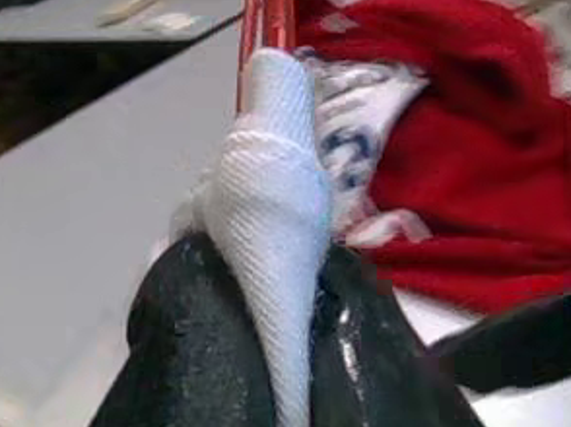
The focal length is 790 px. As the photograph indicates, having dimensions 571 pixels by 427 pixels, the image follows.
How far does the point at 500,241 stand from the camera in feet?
1.60

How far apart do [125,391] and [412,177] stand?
480 millimetres

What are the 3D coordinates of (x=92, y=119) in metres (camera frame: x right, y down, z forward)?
(-0.226, -0.109, 0.887)

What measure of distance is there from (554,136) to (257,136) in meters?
0.49

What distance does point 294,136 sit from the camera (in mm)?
77

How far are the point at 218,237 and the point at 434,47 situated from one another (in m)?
0.50

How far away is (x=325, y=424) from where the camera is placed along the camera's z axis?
64mm

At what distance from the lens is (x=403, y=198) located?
0.53 metres

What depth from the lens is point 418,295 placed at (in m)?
0.49

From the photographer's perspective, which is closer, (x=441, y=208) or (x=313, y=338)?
(x=313, y=338)

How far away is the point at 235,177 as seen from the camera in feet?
0.24

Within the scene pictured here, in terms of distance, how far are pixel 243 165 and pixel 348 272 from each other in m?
0.01

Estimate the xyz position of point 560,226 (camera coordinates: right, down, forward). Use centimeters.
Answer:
(16.0, 0.7, 48.5)

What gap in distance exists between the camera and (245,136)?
3.00 inches

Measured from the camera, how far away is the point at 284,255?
7.2 cm

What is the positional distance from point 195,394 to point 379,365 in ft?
0.05

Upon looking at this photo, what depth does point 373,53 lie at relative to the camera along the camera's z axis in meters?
0.57

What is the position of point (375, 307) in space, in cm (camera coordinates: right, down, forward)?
(0.8, 0.9, 7.4)

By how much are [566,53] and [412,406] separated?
2.253ft
